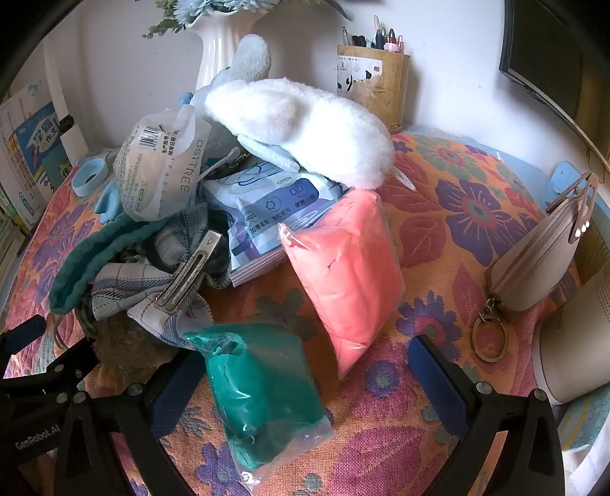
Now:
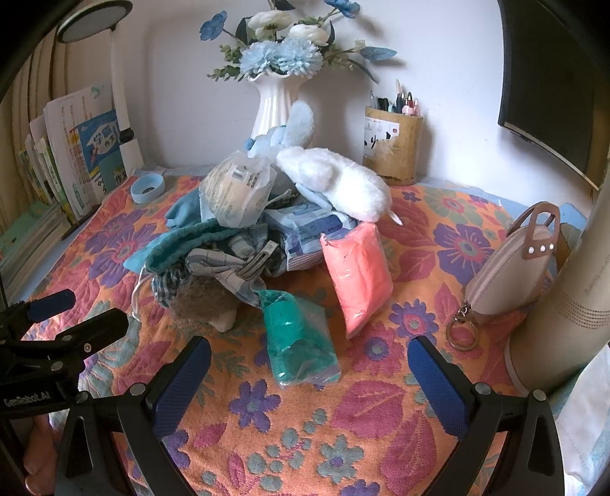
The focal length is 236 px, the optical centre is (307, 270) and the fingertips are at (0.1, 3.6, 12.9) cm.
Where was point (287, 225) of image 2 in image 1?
[229, 205]
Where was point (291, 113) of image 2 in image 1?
[237, 51]
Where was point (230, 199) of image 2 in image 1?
[141, 180]
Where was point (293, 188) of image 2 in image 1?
[238, 144]
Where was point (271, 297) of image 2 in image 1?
[209, 343]
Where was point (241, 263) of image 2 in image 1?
[166, 280]
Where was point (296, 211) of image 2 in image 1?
[242, 179]
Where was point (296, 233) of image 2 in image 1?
[243, 218]
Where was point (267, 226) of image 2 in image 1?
[207, 207]
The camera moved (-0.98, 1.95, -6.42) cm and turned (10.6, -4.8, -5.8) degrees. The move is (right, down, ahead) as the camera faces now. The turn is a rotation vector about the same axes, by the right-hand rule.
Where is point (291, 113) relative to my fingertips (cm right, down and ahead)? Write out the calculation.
Match in image 1: (237, 51)
Lens distortion: too large to triangulate
Depth by eye ≈ 21.7 cm
Right of the camera ≈ -1.8 cm
Down from the camera ≈ -17.3 cm
From the fingertips = (right, down, depth) − fingertips = (-1.8, -17.3, 21.7) − (0.1, 3.6, 12.9) = (-1.9, -20.9, 8.8) cm
Between the fingers? no
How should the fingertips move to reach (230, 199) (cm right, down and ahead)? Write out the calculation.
Match in image 1: (141, 180)
Lens distortion: too large to triangulate
Depth by eye ≈ 16.0 cm
Right of the camera ≈ -5.6 cm
Down from the camera ≈ -5.1 cm
From the fingertips = (right, down, depth) − fingertips = (-5.6, -5.1, 16.0) − (0.1, 3.6, 12.9) = (-5.7, -8.7, 3.1) cm
Between the fingers? no
